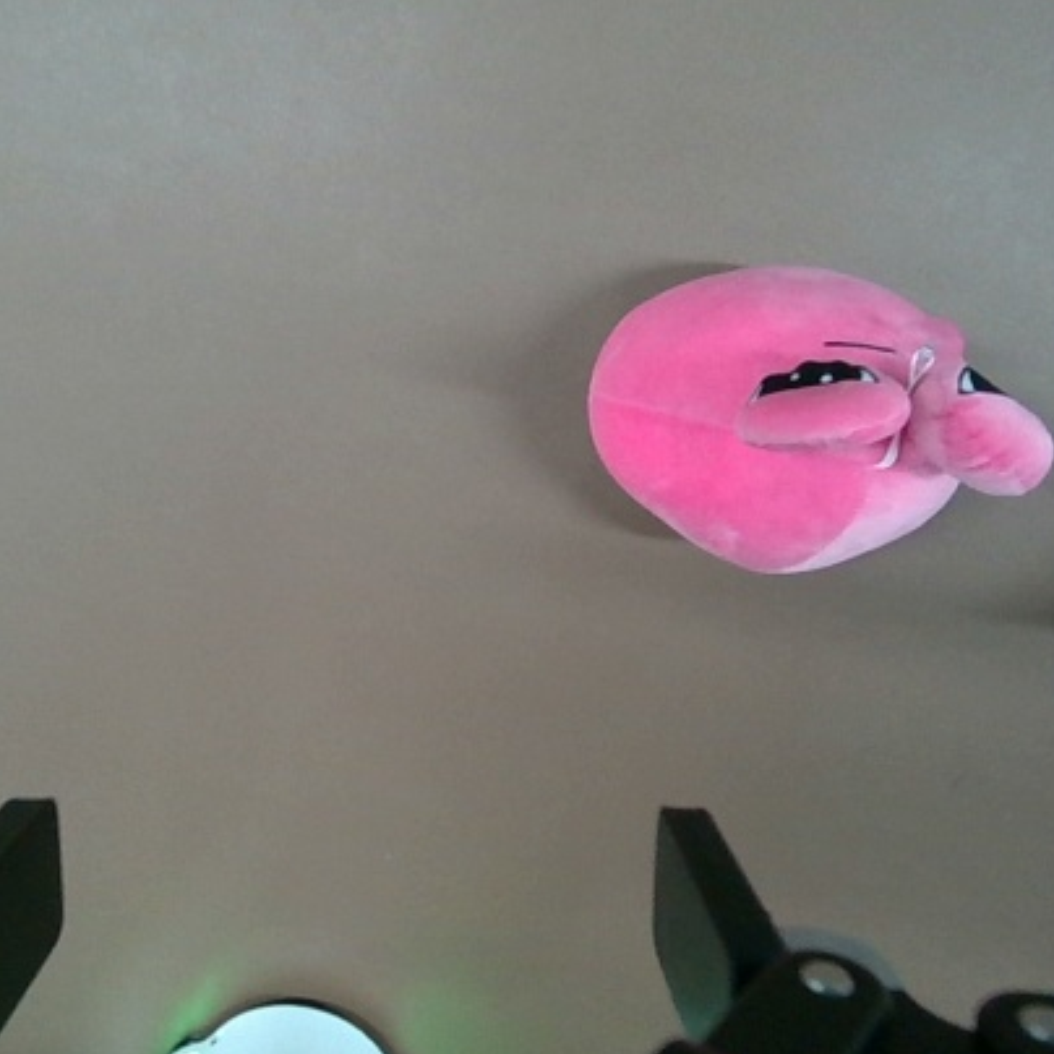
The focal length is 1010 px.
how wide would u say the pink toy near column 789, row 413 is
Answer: 16.4 cm.
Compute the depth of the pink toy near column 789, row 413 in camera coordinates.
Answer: 39.6 cm.
